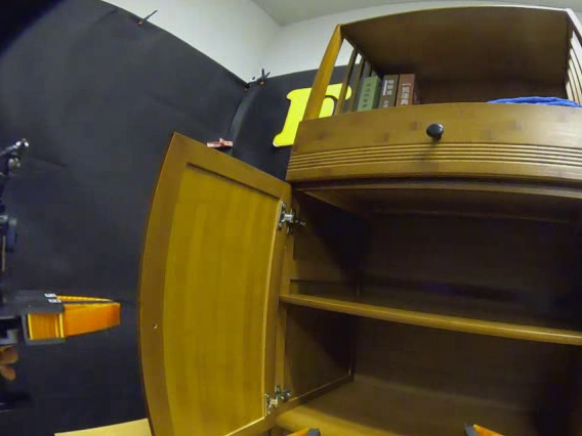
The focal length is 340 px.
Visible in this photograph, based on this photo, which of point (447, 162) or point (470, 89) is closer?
point (447, 162)

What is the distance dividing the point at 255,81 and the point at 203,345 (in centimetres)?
138.7

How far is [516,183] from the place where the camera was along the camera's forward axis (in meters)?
0.374

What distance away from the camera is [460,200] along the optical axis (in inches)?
19.47

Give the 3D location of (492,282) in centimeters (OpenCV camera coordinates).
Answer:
(46.8, 16.2, 64.8)

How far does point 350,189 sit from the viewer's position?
0.559m

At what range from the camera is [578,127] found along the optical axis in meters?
0.326

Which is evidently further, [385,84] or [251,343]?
[385,84]

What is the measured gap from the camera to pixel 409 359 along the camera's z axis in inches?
29.00

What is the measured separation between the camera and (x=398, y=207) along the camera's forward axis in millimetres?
671

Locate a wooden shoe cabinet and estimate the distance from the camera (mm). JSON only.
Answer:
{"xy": [456, 155], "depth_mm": 432}

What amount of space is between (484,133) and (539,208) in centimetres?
17.6

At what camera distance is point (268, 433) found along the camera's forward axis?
537 millimetres

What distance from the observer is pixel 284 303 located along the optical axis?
58.3 cm

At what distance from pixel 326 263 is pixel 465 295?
349mm

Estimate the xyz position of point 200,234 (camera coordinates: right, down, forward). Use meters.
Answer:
(-0.127, 0.021, 0.445)

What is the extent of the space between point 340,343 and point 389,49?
938mm

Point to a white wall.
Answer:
(195, 6)

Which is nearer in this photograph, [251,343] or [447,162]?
[447,162]
